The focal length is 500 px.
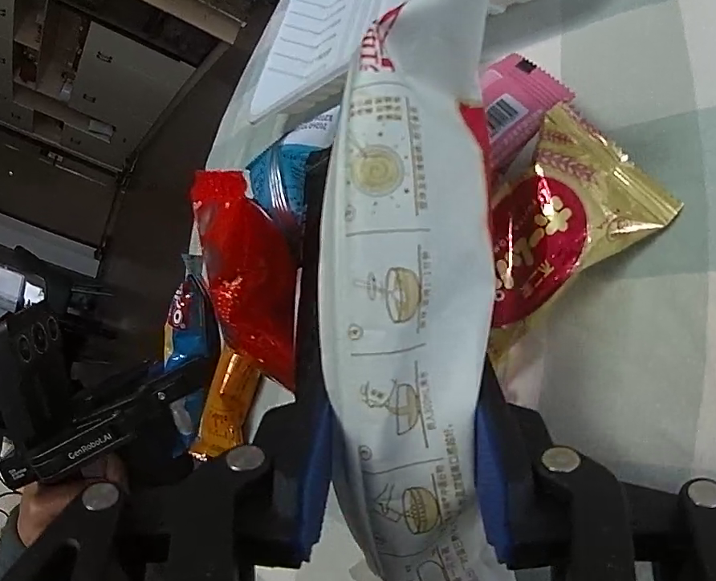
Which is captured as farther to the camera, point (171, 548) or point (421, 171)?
point (421, 171)

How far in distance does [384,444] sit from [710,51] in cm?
15.4

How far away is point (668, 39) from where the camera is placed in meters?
0.13

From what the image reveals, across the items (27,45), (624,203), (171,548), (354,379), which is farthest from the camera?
(27,45)

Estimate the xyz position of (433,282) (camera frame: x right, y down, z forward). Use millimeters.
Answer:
(15, -2, 97)

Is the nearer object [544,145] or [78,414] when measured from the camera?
[544,145]

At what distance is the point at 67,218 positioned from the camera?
474.5 cm

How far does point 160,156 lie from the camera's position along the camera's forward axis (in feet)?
11.79

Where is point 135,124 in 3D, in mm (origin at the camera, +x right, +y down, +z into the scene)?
(-2108, -1483, 4070)

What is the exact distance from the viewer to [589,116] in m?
0.15

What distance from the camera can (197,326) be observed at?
30.4cm

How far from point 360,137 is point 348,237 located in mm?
20

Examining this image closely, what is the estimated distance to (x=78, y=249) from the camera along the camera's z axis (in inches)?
182.94

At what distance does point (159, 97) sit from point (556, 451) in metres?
4.21

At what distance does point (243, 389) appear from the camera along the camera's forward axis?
291 millimetres

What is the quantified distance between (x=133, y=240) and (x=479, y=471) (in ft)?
12.95

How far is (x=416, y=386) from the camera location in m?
0.10

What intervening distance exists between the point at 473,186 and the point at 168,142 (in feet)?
12.57

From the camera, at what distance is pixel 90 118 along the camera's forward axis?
4086 mm

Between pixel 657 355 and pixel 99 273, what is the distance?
5.39 meters

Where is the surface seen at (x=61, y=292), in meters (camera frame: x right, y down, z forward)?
(-2.451, 0.073, 3.538)

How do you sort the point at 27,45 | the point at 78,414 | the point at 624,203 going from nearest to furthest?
the point at 624,203
the point at 78,414
the point at 27,45

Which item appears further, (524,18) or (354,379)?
(524,18)
